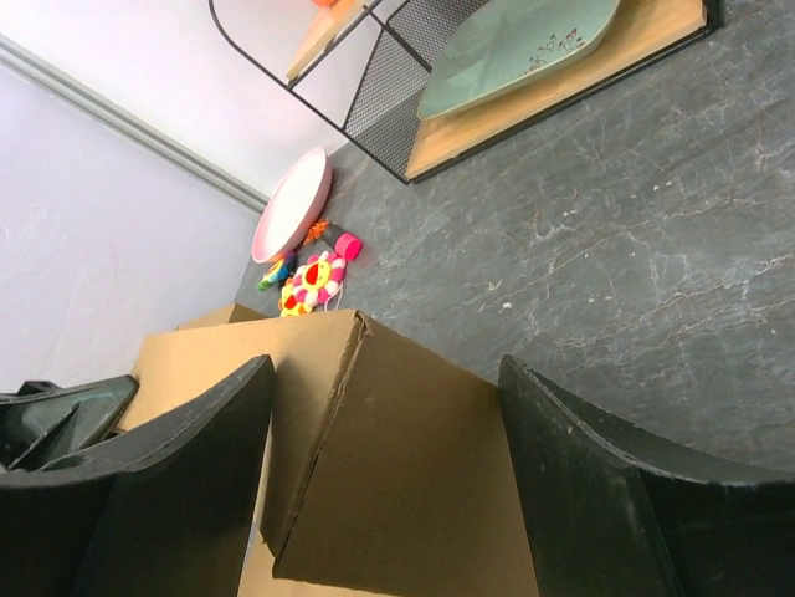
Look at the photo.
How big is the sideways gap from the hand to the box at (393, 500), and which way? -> Right by 0.001 metres.
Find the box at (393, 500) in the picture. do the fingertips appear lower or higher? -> Higher.
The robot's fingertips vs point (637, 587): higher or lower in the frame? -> Higher.
